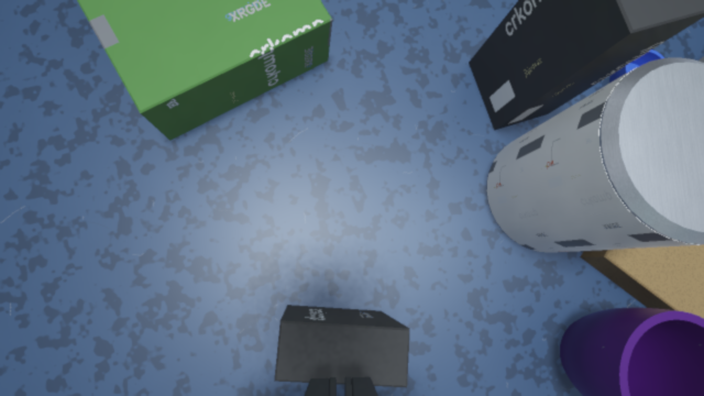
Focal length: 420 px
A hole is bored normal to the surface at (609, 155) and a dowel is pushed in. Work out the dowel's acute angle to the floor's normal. around 46 deg
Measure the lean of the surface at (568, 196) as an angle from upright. around 0 deg
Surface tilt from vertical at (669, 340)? around 7 deg
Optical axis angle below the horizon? around 79 deg
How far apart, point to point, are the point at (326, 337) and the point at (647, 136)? around 5.7 inches
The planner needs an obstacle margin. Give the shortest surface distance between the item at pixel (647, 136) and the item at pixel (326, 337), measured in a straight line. around 3.4 inches
